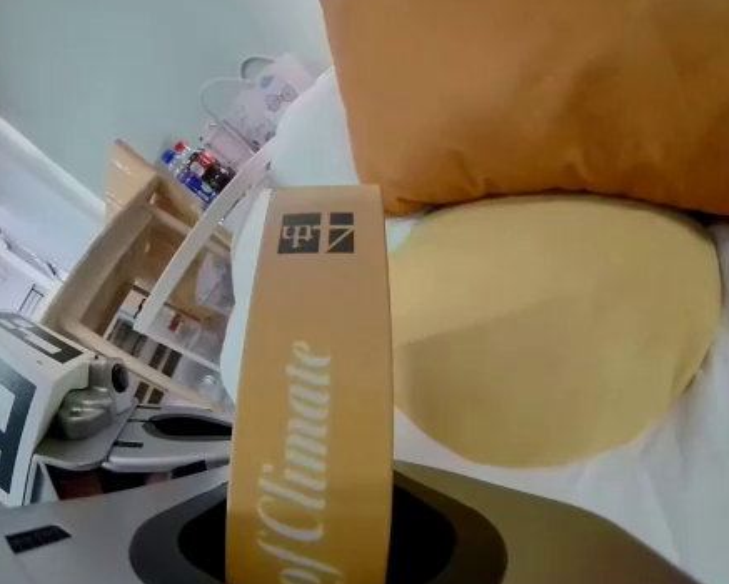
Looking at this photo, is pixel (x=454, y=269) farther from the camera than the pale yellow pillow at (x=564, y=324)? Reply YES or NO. YES
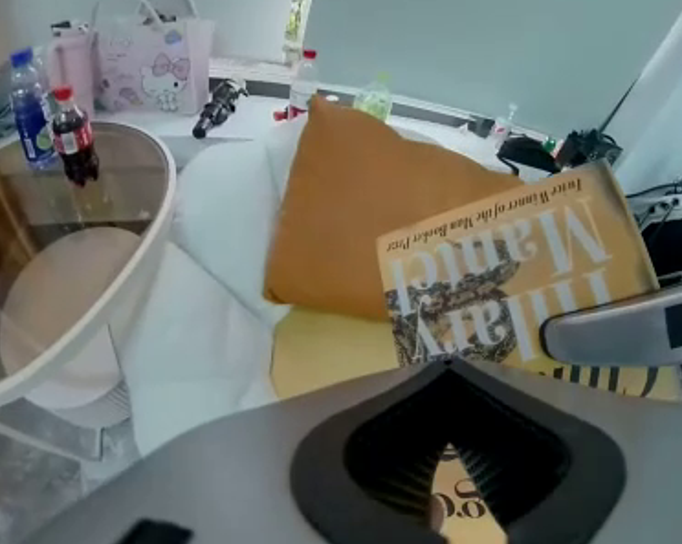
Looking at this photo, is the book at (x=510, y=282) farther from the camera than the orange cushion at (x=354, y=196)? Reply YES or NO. NO
